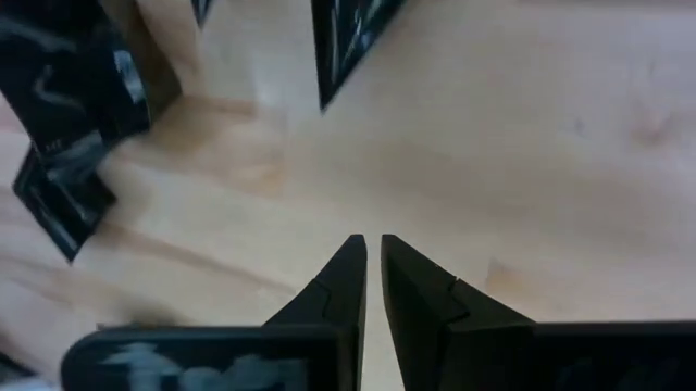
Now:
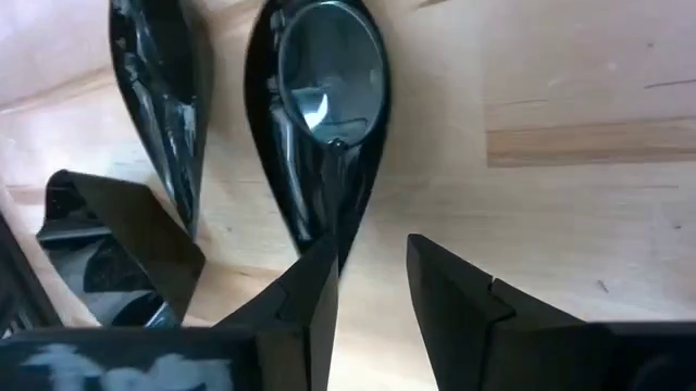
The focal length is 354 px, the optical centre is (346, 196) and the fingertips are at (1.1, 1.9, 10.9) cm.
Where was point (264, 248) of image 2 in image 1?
[260, 77]
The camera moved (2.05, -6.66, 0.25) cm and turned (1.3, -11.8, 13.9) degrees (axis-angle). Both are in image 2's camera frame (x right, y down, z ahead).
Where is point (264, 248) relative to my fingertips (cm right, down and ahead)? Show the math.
Same point in image 1: (260, 77)
Lens distortion: small
Without the rotation = (260, 77) rotated by (-1.3, 11.8, -13.9) degrees = (310, 104)
Disparity in y = 104 - 248 = -144 px
Pixels from centre = 104 - 196 = -92 px
Depth = (focal length * move down - pixels from centre * move ahead) / disparity = (354 * (-6.66) - (-92) * 0.25) / (-144) = (-2357.64 - (-23)) / (-144) = -2334.64 / (-144) = 16.2 cm
Right of the camera = (x - centre x) * depth / focal length = (264 - 346) * 16.2 / 354 = -3.8 cm
Down from the camera = (y - centre y) * depth / focal length = (248 - 196) * 16.2 / 354 = 2.4 cm
From the fingertips = (right, down, depth) - fingertips = (-3.8, 2.4, 16.2) - (1.1, 1.9, 10.9) = (-4.9, 0.5, 5.3) cm
Is that point where the fingertips would close? no
